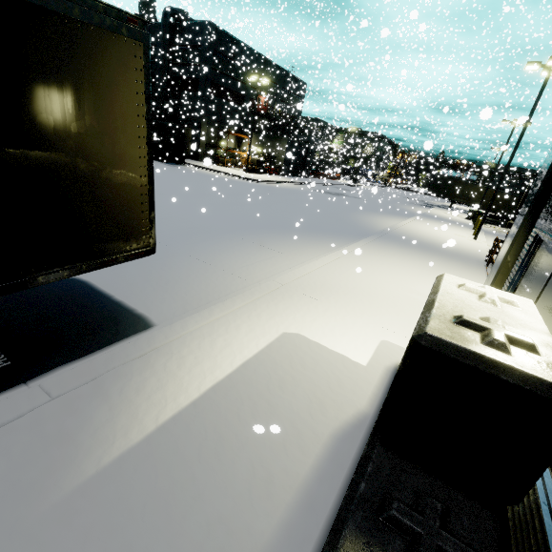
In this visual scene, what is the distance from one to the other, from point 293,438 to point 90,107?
14.0 ft

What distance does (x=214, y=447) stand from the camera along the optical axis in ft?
10.2

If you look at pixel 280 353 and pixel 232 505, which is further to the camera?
pixel 280 353

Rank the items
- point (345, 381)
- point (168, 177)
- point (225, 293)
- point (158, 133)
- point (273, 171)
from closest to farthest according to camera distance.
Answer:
point (345, 381) < point (225, 293) < point (168, 177) < point (158, 133) < point (273, 171)

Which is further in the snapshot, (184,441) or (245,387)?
(245,387)

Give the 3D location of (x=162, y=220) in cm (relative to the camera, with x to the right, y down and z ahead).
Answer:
(-440, -213, 1181)

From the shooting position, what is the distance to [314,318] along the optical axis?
6128 millimetres

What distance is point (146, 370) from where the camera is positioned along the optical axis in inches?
156

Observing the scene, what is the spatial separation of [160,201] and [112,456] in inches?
544

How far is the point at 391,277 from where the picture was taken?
953 centimetres

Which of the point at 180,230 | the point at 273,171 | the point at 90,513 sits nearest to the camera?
the point at 90,513

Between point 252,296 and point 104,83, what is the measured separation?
4222 millimetres

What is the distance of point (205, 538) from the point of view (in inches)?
93.7

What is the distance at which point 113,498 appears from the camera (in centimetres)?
253

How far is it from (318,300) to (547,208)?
446cm

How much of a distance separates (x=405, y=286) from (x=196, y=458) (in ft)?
25.4

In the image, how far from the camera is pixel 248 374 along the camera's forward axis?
4249 mm

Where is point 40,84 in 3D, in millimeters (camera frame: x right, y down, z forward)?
(-2234, -1813, 2916)

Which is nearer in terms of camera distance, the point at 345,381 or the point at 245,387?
the point at 245,387

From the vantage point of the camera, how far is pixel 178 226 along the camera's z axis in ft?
37.8

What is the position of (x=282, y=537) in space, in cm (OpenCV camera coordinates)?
(5, 218, 249)

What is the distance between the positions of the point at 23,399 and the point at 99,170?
8.80 ft

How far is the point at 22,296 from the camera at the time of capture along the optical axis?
5453 mm
